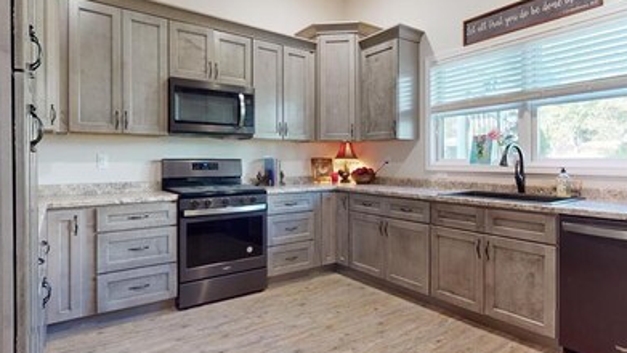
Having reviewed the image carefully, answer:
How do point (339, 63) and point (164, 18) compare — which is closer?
point (164, 18)

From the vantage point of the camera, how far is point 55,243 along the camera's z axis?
284 cm

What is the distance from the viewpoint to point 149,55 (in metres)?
3.52

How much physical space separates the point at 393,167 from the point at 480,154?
1085 millimetres

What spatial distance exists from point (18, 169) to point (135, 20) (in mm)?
2889

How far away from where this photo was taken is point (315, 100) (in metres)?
4.53

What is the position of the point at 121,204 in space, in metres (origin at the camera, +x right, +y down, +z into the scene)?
(-1.39, 0.22, 3.07)

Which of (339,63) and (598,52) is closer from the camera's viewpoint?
(598,52)

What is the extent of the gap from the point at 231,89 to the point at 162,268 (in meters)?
1.68

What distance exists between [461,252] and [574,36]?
5.79 feet

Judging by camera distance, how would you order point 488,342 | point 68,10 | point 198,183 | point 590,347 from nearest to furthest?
point 590,347 < point 488,342 < point 68,10 < point 198,183

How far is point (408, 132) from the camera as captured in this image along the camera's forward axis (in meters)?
4.08

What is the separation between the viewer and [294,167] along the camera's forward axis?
474 centimetres

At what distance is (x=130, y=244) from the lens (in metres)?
3.13

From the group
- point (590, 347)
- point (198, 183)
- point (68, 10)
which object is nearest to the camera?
point (590, 347)

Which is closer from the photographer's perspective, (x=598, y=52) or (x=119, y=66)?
(x=598, y=52)

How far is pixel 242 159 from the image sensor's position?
4.33m

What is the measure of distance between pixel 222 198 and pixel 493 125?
2.43 m

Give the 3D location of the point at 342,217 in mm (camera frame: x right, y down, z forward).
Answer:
(311, 433, 4192)

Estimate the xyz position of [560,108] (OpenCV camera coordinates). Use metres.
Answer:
(1.90, -0.52, 3.07)

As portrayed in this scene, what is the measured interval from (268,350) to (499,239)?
1.68 metres

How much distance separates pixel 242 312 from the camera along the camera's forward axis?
10.5 ft

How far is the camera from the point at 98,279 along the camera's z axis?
2984 millimetres
